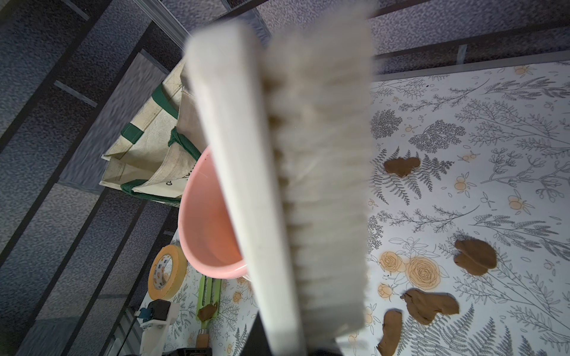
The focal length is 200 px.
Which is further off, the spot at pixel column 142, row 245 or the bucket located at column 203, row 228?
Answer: The spot at pixel column 142, row 245 is further.
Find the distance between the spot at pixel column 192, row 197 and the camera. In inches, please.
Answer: It's roughly 12.6 in from the lens.
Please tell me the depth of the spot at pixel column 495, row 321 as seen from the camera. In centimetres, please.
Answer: Approximately 22.9 cm.
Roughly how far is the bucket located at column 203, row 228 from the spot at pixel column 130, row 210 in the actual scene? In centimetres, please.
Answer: They're about 39.6 cm apart.
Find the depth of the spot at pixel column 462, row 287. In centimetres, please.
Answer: The camera is 25.3 cm from the spot at pixel column 462, row 287.
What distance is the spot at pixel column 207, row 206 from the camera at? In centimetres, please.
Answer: Roughly 33.4 cm from the viewpoint.
